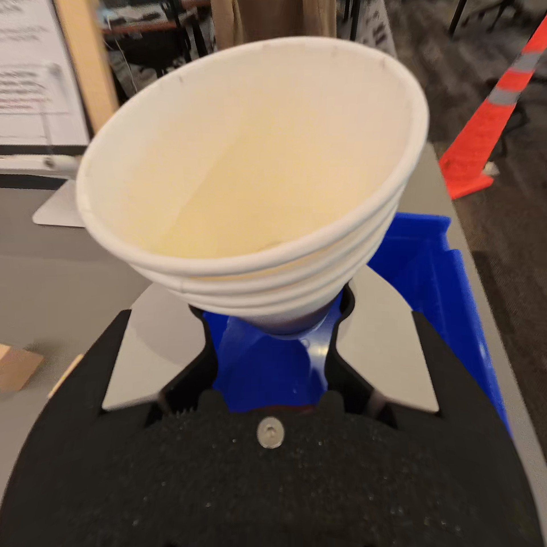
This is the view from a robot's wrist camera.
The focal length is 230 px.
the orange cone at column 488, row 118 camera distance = 1.092 metres
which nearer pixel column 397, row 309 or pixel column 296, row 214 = pixel column 397, row 309
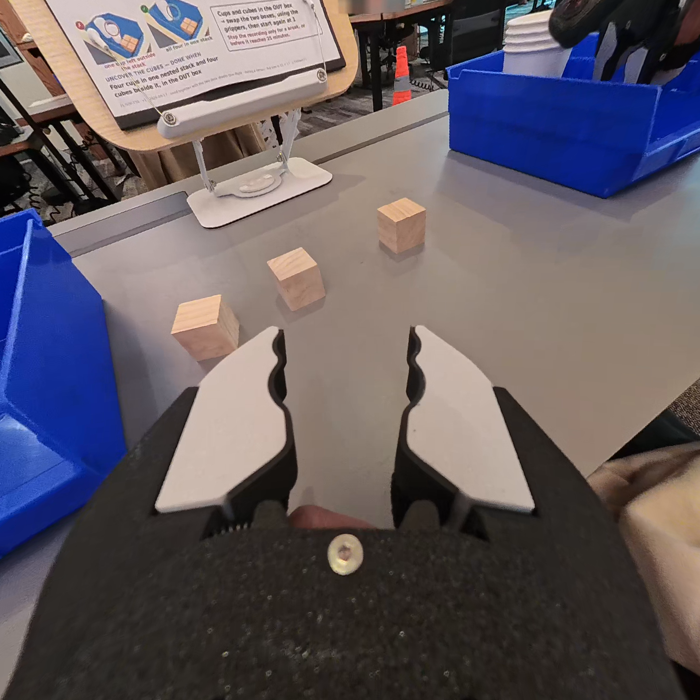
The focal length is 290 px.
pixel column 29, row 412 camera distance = 0.140 metres
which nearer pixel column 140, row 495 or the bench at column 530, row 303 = pixel column 140, row 495
